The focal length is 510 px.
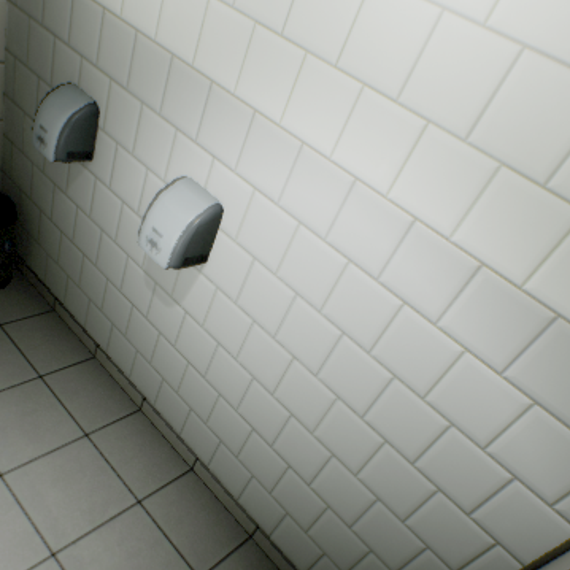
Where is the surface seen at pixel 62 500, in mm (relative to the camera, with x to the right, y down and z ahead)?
(-1113, 1079, 2300)

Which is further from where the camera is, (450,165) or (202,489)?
(202,489)

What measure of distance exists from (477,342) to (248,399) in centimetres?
110

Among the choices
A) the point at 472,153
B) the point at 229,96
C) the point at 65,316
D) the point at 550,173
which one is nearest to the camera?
the point at 550,173

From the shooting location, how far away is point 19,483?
2.28m

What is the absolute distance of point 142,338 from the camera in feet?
9.22

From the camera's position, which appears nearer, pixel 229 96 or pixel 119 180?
pixel 229 96

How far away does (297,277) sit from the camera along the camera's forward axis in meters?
2.06

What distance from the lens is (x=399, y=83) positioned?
1.69 meters

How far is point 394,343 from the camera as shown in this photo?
6.11 feet

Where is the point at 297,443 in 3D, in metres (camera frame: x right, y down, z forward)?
(0.05, 0.72, 2.24)

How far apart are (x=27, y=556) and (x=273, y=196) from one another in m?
1.91

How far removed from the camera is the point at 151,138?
7.90ft

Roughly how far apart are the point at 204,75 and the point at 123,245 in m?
1.00

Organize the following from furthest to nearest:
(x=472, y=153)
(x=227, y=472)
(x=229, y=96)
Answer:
(x=227, y=472) > (x=229, y=96) > (x=472, y=153)

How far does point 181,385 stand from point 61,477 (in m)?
0.79

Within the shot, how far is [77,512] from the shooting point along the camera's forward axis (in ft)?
7.49

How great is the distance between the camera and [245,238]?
2.19 m

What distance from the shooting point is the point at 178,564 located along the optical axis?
2285 mm

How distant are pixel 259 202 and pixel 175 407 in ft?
4.30

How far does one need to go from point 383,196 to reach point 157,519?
1.89 m

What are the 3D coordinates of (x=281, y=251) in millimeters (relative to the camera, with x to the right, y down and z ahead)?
(-24, -120, 2085)

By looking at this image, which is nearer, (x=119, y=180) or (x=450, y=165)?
(x=450, y=165)
